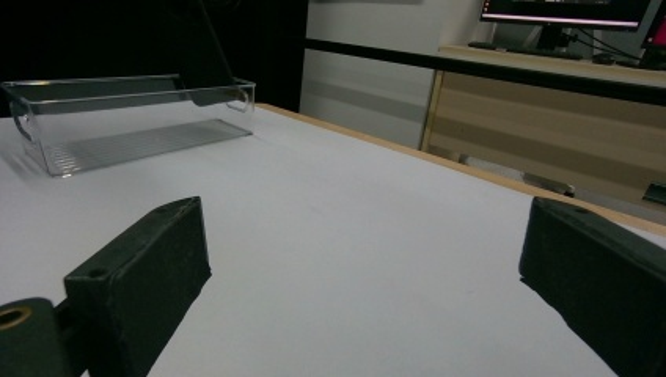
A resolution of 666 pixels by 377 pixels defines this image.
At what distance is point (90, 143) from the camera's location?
343 mm

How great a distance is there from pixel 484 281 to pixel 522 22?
1.684 metres

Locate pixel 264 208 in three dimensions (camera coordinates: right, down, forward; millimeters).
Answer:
(-63, 19, 317)

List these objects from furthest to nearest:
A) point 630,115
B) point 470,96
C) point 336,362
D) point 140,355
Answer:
point 470,96
point 630,115
point 336,362
point 140,355

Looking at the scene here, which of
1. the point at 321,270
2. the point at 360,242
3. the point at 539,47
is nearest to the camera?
the point at 321,270

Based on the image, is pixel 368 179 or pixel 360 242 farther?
pixel 368 179

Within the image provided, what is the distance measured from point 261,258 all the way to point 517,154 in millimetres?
1358

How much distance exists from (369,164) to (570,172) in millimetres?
1154

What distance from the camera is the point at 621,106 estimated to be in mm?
1100

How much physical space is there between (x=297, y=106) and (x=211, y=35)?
3.943 ft

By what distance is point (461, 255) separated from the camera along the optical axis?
275 millimetres

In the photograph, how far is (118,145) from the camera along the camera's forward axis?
365 mm

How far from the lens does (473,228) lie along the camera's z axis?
316 mm

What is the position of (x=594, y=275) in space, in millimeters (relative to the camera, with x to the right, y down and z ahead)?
(58, 19, 75)

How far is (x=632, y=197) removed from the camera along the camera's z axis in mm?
1156

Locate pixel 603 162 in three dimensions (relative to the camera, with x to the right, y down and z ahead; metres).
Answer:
(0.941, -0.089, 1.174)

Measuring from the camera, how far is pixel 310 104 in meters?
1.893

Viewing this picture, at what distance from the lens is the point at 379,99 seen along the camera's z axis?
1.615 metres

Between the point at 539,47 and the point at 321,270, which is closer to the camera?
the point at 321,270

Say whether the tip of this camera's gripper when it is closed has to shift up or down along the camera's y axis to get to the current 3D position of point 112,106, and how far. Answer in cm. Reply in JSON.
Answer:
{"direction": "up", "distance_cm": 8.9}

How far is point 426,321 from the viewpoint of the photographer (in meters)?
0.209

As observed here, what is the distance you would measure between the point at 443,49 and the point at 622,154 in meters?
0.732

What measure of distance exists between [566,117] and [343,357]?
1.357 m

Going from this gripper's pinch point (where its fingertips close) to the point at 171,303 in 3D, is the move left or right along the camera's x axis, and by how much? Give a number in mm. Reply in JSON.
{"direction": "left", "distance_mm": 44}

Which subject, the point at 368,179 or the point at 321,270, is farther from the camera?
the point at 368,179

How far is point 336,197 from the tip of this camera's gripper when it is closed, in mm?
237

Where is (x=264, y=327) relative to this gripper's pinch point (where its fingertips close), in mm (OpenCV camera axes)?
(-47, 73, 82)
